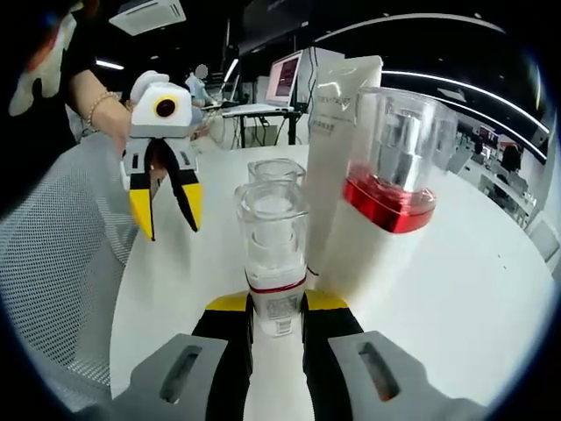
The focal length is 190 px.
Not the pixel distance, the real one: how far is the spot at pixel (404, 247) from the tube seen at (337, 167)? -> 5.7 cm
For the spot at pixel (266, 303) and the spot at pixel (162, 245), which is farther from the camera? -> The spot at pixel (162, 245)
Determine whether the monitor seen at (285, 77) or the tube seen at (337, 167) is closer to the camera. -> The tube
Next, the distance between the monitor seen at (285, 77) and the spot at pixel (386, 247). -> 79.1 cm
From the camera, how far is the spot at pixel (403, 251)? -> 6.2 cm
